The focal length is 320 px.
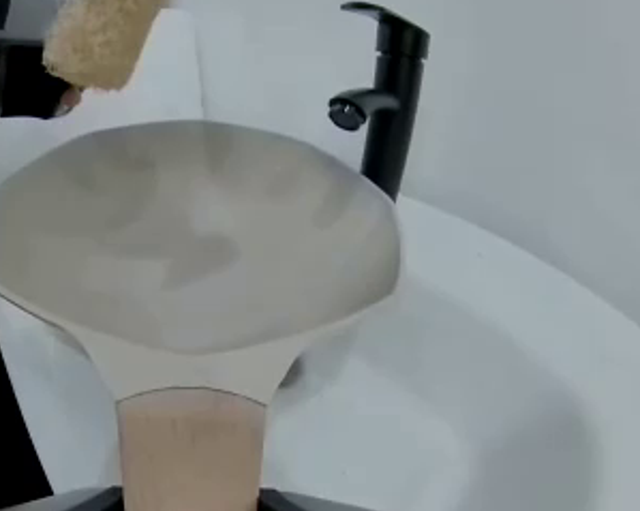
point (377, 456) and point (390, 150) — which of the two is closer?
point (377, 456)

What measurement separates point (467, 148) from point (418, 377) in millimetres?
260

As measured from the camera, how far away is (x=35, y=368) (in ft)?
0.496

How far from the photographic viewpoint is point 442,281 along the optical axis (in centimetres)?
29.3

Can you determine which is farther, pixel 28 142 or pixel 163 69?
pixel 163 69

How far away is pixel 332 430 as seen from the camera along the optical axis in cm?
17.8

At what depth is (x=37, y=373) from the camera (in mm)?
149

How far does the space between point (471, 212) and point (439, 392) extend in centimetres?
23.9

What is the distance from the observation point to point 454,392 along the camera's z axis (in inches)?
8.06

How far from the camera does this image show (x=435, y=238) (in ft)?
1.138

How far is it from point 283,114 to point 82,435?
47.7 centimetres

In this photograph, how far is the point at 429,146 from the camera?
1.275 feet

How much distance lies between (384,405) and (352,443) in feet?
0.111

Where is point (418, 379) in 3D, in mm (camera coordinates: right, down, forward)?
(68, 78, 213)

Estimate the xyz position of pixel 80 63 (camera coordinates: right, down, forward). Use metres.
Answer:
(-0.092, -0.091, 0.110)

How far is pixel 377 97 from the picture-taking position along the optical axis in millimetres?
263

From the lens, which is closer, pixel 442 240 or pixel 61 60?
pixel 61 60
